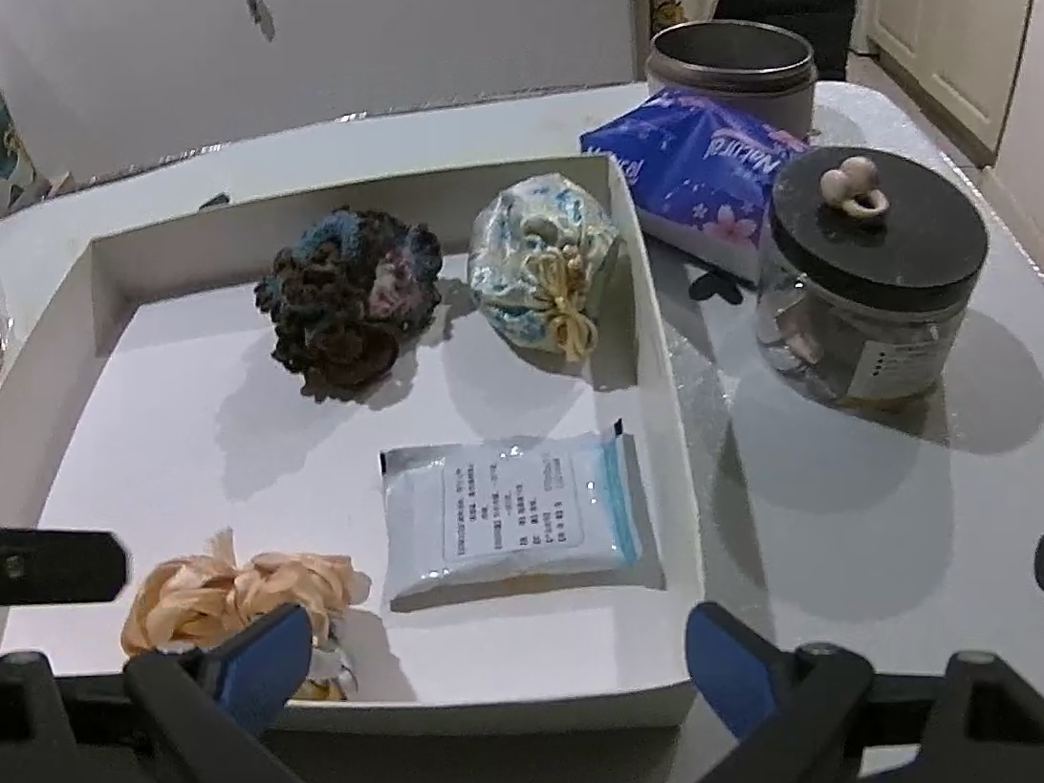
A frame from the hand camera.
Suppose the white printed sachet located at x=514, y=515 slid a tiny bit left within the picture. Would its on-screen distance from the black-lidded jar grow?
yes

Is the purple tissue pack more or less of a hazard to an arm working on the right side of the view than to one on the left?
more

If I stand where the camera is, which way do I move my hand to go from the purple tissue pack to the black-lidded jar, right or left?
right

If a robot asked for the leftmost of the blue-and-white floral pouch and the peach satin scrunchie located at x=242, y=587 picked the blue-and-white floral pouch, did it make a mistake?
yes

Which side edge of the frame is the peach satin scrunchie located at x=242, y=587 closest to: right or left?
left

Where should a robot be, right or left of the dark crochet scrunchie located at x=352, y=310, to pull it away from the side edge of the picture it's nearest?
right

